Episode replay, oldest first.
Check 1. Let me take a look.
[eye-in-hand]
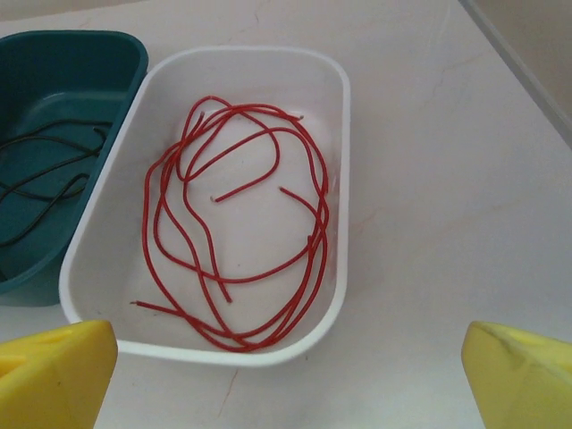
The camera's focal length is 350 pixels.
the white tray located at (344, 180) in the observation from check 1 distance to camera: 22.1 cm.
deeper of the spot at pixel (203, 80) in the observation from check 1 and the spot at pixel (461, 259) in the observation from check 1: The spot at pixel (203, 80) in the observation from check 1.
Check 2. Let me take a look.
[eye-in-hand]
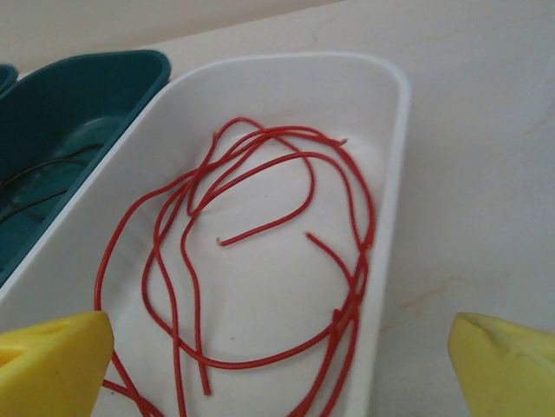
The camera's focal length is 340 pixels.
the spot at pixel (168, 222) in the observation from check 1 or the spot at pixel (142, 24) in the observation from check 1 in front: The spot at pixel (168, 222) in the observation from check 1.
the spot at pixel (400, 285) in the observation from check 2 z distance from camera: 17.8 cm.
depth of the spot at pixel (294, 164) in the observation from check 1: 30.4 cm.
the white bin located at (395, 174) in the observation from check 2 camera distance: 14.4 cm.
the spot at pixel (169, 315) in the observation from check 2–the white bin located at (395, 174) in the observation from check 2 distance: 14.5 cm.
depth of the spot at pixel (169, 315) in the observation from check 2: 19.6 cm.
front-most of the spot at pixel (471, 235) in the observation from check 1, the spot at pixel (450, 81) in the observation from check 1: The spot at pixel (471, 235) in the observation from check 1.
